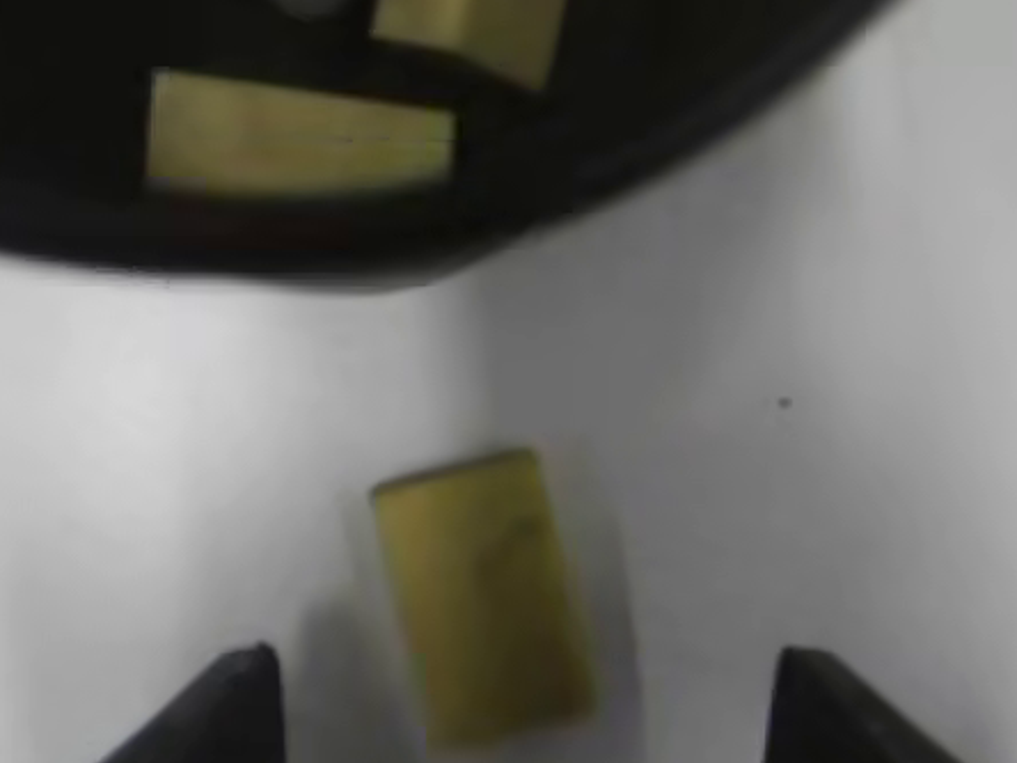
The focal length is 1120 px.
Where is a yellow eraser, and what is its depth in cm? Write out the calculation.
Location: (470, 544)
Edge pixels: (455, 469), (517, 732)
Apparent size = √((517 − 455)² + (732 − 469)²) = 270 px
Physical size ≈ 3.4 cm
Distance = focal length × physical size / apparent size = 1120 × 3.4 / 270 = 14.1 cm
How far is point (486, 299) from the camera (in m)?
0.146
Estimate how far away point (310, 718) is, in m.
0.148
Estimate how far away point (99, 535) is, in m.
0.144
